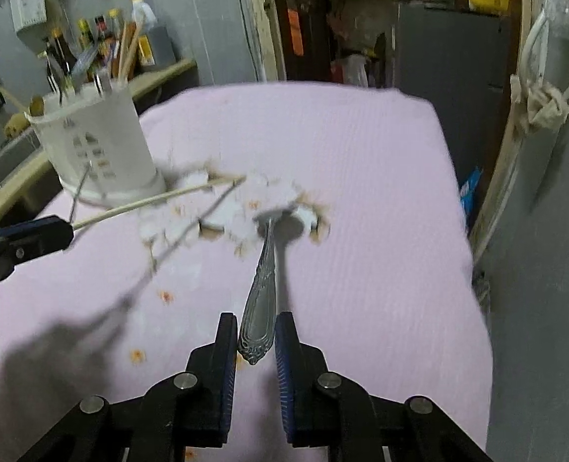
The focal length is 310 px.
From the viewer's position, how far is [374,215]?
0.836ft

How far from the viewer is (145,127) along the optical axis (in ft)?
1.358

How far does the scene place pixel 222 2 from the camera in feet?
2.109

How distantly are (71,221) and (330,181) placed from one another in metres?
0.298

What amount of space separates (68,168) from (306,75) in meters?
1.441

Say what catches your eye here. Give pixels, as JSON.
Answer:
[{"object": "silver spoon", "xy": [263, 276]}]

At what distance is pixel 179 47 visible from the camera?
0.770m

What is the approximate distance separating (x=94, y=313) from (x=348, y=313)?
0.188 metres

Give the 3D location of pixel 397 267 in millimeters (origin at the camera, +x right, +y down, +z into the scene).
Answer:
(84, 26, 213)

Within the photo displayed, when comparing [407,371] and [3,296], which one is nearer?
[407,371]

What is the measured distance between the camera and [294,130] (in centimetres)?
36.9

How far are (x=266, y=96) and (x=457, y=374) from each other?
1.427ft

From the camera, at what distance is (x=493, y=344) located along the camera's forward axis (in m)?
0.788

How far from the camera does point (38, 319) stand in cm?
19.3

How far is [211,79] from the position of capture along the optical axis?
833mm

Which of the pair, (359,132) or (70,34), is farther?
(70,34)

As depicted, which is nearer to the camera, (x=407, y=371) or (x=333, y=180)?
(x=407, y=371)

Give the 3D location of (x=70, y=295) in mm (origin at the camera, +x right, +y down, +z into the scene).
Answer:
(-183, 55, 211)
